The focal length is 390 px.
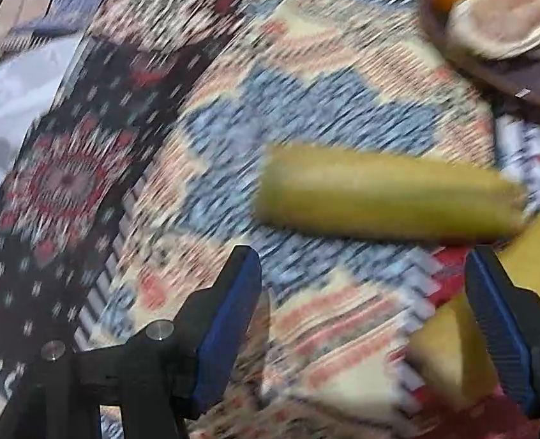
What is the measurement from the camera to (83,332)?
15.8 cm

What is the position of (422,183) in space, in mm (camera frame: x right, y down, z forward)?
(59, -13, 144)

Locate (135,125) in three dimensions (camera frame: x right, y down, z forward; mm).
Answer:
(-90, -57, 242)

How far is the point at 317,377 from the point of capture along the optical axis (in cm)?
13.7

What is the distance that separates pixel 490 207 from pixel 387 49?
0.130 metres

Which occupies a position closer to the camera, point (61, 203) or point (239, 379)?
point (239, 379)

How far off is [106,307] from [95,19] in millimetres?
245

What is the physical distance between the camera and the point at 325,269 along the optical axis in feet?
0.519

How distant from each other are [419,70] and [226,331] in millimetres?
188

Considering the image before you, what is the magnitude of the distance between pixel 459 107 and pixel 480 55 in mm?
37

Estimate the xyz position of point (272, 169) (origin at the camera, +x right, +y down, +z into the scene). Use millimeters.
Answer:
(1, -19, 149)

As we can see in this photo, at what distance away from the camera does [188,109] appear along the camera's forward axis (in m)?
0.193

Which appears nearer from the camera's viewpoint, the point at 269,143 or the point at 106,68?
the point at 269,143

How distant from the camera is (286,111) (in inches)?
7.77

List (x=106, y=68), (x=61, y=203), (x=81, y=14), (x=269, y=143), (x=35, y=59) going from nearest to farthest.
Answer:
1. (x=269, y=143)
2. (x=61, y=203)
3. (x=106, y=68)
4. (x=35, y=59)
5. (x=81, y=14)

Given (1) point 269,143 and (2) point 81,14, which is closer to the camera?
(1) point 269,143

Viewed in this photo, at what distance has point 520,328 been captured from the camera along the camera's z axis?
0.233ft

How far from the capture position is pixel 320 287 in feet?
0.506

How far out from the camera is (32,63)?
0.477 metres

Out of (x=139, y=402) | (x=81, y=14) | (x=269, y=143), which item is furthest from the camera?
(x=81, y=14)

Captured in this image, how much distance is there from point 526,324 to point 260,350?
102mm

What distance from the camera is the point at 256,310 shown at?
0.154 metres

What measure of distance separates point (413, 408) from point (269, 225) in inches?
3.68
